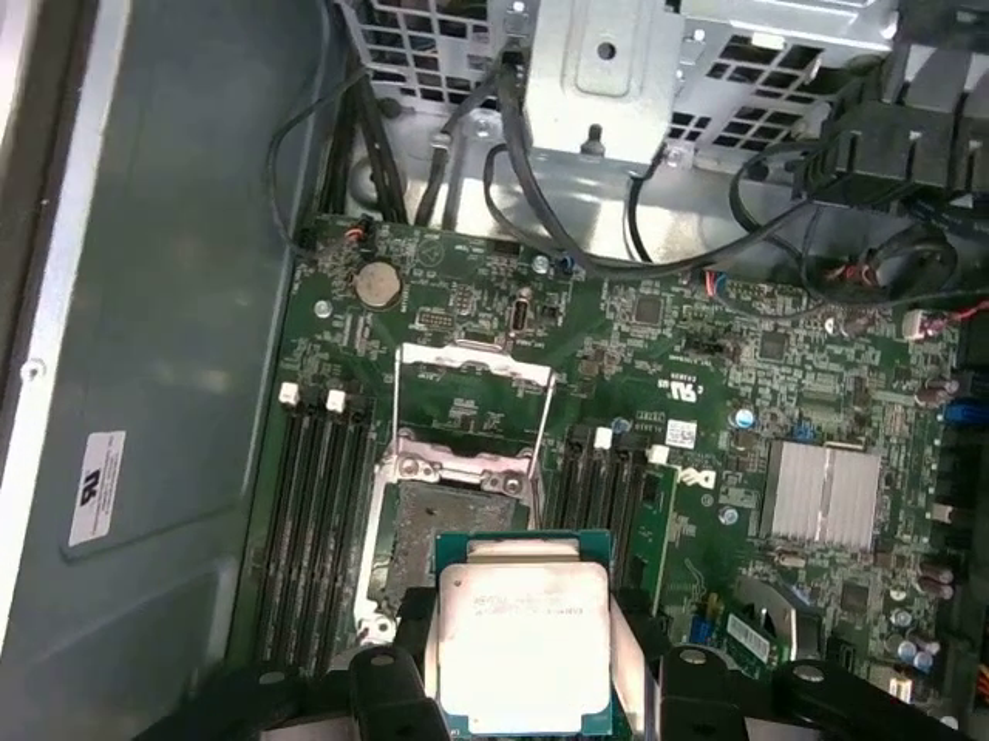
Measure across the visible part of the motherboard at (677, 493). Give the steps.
True size: about 30.2 cm
Edge pixels: (262, 435), (930, 529)
Apparent size = sqrt((930 - 262)^2 + (529 - 435)^2) = 675 px
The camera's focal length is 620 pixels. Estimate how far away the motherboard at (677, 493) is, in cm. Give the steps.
Distance from the camera = focal length * true size / apparent size = 620 * 30.2 / 675 = 27.7 cm
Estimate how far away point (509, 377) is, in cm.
27.6
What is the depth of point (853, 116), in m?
0.21
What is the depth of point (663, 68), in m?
0.20
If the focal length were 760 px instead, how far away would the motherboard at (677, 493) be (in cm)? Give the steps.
Distance from the camera = focal length * true size / apparent size = 760 * 30.2 / 675 = 34.0 cm
